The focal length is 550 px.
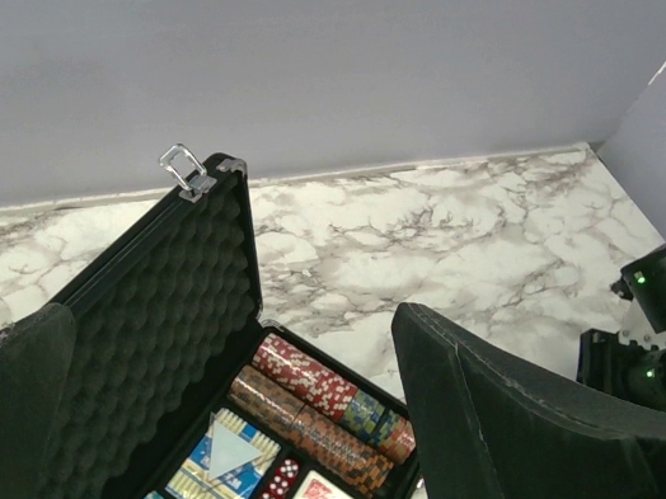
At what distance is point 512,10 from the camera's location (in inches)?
25.97

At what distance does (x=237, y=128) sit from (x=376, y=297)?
0.868 ft

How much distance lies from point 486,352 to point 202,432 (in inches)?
17.52

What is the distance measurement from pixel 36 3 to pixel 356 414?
1.577ft

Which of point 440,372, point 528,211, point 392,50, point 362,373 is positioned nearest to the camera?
point 440,372

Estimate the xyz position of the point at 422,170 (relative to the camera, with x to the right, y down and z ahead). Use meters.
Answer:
(0.126, -0.113, 0.814)

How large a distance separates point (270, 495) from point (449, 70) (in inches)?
20.88

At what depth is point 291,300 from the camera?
63.9 cm

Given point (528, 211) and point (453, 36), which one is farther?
point (528, 211)

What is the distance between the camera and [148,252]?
368mm

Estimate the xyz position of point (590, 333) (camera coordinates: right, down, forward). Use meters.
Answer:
(0.248, 0.082, 0.568)

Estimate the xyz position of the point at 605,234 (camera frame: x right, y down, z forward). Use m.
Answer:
(0.372, -0.021, 0.806)

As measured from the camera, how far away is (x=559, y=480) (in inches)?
2.91

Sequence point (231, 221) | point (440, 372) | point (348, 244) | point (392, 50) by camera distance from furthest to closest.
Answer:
point (348, 244), point (392, 50), point (231, 221), point (440, 372)

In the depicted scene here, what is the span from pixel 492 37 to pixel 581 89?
0.208 m

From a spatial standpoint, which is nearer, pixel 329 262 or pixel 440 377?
pixel 440 377

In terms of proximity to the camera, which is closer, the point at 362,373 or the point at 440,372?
the point at 440,372

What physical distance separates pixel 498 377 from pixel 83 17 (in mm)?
529

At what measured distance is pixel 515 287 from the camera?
2.350 feet

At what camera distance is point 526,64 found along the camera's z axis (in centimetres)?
73.8

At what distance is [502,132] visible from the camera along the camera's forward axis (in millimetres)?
836

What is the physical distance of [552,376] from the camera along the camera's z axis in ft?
0.329

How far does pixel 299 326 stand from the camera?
620mm
